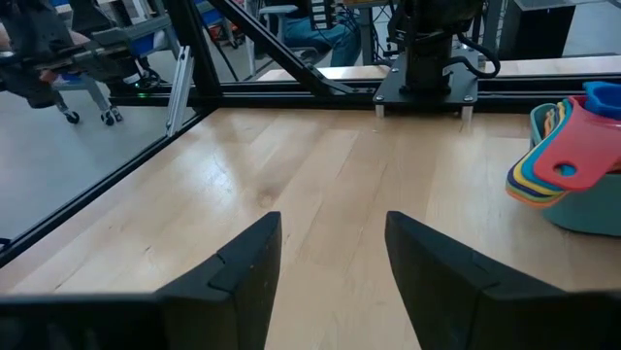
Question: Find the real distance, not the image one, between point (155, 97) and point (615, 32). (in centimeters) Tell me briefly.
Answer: I get 361.8 cm.

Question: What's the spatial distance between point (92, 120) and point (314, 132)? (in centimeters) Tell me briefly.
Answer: 312.1 cm or so.

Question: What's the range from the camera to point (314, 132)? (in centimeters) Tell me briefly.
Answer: 42.2 cm or so.

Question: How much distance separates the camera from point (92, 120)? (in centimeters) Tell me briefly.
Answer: 280.9 cm.

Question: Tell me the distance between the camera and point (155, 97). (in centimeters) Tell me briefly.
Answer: I'd estimate 60.8 cm.

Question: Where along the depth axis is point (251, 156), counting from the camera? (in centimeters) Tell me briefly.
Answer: Around 40.0 cm.

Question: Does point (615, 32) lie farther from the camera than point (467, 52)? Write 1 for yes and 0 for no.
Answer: 1

